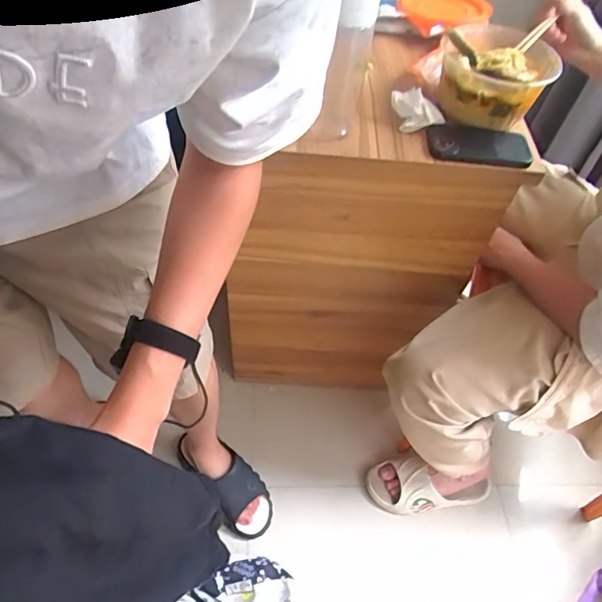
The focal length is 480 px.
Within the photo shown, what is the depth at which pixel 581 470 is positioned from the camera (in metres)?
1.170

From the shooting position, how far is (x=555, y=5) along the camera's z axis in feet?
2.490

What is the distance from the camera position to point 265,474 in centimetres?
121.1

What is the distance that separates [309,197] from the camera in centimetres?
77.7

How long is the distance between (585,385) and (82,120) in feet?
2.483

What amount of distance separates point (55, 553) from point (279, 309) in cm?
82.6

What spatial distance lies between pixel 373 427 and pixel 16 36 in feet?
3.717

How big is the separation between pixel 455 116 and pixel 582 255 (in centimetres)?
31.8

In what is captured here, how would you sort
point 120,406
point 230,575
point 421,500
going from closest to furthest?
point 120,406, point 230,575, point 421,500

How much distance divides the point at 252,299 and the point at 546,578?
37.89 inches

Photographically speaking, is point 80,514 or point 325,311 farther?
point 325,311

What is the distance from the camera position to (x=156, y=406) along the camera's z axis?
16.58 inches

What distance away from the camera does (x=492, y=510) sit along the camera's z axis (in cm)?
119.4

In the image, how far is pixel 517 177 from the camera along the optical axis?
2.300 feet

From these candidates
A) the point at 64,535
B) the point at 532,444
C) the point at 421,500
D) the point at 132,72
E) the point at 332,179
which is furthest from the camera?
the point at 532,444

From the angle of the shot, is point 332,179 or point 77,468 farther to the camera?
point 332,179

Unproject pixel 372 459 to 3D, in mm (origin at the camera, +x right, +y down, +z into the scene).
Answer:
(175, 387, 1172)

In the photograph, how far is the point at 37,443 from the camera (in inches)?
8.47

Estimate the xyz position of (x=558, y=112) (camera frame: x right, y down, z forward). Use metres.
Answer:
(0.979, -0.717, 1.822)

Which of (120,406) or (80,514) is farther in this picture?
(120,406)

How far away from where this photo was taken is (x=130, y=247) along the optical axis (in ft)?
1.812

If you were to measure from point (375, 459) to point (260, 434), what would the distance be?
300 millimetres

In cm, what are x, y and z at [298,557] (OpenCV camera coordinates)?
(-0.7, 61.3, 114.5)
